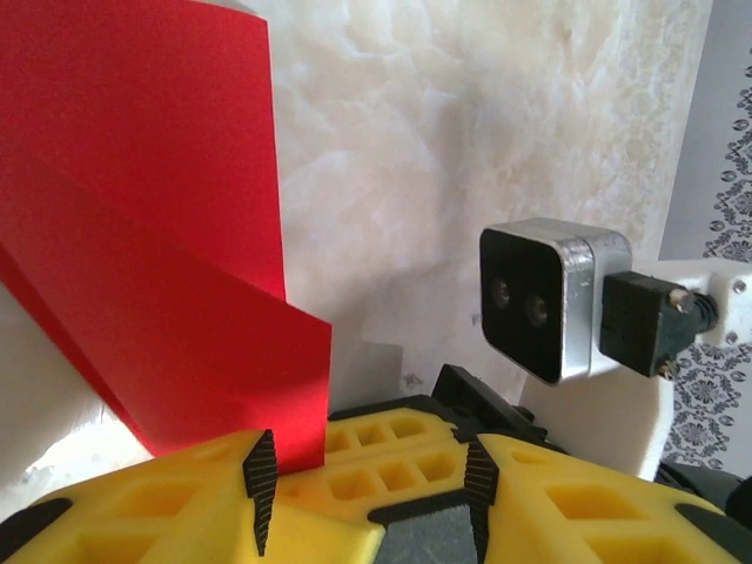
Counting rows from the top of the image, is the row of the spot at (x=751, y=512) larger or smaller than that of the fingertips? larger
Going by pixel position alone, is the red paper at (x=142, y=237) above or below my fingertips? above
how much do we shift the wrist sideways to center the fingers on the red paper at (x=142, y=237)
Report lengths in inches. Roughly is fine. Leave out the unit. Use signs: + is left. 2
